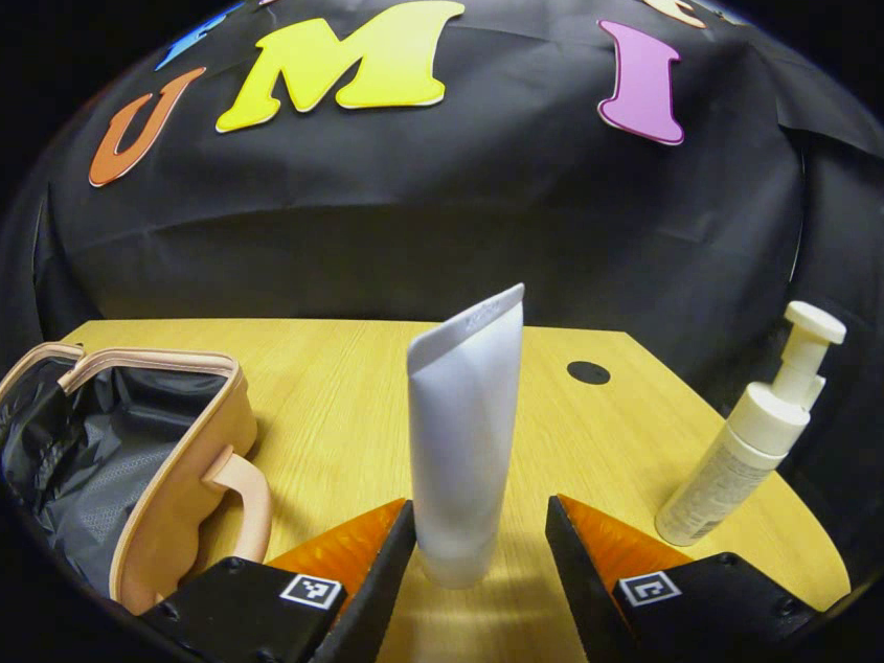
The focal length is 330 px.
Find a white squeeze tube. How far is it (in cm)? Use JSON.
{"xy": [465, 355], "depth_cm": 8.4}
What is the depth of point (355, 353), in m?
0.360
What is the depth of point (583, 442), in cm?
26.1
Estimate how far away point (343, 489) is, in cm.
18.9
